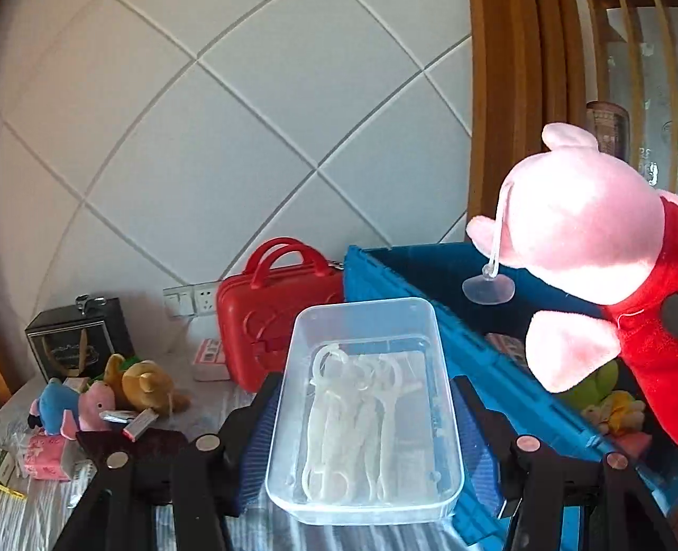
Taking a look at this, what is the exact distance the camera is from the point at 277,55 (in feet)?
2.088

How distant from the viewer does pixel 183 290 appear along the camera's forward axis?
2.436 feet

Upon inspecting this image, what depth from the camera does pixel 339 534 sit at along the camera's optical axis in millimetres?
340

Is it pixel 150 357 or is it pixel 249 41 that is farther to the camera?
pixel 150 357

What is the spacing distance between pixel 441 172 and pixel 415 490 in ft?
2.985

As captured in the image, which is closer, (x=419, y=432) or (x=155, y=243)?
(x=419, y=432)

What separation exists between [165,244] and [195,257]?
3.35 inches

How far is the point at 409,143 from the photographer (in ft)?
2.658

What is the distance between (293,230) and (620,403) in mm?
769

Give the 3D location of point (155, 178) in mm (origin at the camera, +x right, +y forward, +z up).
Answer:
(-427, 645, 227)

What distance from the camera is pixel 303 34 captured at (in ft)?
2.072

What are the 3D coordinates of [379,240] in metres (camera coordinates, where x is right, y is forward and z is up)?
(0.110, 0.878, 0.095)

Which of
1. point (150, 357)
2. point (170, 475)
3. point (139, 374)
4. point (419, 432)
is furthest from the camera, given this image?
point (150, 357)

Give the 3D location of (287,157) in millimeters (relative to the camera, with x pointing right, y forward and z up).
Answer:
(-124, 733, 281)

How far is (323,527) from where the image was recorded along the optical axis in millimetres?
351

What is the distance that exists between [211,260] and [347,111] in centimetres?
49.2

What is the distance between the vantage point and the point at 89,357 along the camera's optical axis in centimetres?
58.9

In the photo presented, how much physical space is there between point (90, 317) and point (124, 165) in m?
0.354

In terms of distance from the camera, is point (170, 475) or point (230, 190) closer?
point (170, 475)

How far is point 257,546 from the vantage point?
0.316m

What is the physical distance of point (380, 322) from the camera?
0.128 metres

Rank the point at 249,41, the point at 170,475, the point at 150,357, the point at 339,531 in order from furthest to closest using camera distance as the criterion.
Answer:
the point at 150,357
the point at 249,41
the point at 339,531
the point at 170,475

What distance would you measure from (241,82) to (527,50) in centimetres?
77.6
